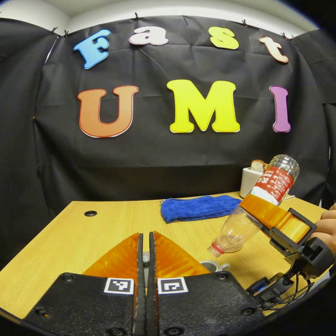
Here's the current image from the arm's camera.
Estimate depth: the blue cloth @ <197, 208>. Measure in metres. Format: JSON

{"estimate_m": 0.585}

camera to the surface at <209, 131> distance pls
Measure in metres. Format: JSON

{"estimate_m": 0.715}

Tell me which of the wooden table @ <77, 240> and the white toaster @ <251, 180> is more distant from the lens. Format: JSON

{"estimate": "white toaster"}

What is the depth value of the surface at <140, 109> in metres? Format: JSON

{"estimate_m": 0.696}

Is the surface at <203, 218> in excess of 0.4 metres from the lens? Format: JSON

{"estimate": true}

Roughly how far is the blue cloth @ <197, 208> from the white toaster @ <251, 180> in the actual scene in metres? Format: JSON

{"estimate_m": 0.282}

